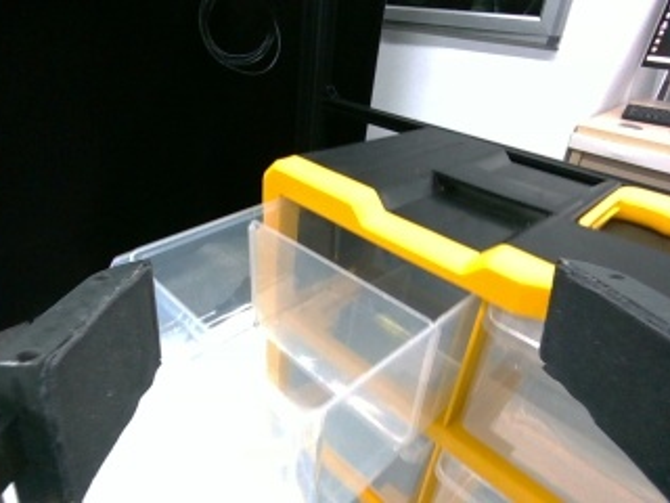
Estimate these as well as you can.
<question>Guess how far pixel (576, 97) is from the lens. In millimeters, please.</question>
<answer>I'd say 1166 millimeters.</answer>
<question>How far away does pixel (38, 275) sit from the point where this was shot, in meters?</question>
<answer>The camera is 1.285 meters from pixel (38, 275).</answer>
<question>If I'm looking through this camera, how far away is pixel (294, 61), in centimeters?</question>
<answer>Pixel (294, 61) sits about 145.5 centimeters away.</answer>
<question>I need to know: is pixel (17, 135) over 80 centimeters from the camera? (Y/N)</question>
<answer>Y</answer>
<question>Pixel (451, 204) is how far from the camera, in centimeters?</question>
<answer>I'd estimate 23.5 centimeters.</answer>
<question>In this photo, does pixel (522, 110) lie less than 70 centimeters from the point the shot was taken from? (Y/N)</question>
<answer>N</answer>
